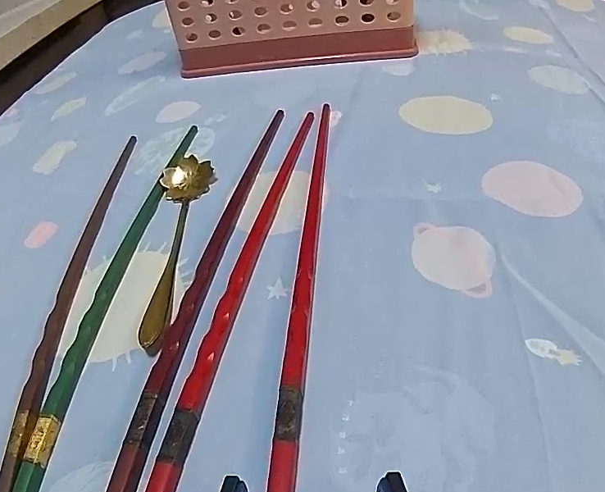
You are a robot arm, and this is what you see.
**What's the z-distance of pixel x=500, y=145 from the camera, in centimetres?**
25.9 cm.

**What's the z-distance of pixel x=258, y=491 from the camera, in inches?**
5.4 in.

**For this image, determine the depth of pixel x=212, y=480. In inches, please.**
5.5 in.

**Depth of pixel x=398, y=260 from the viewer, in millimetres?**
201 mm.

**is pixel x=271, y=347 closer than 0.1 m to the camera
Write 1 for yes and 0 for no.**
0

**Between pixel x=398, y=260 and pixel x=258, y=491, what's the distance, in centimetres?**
10.6 cm.

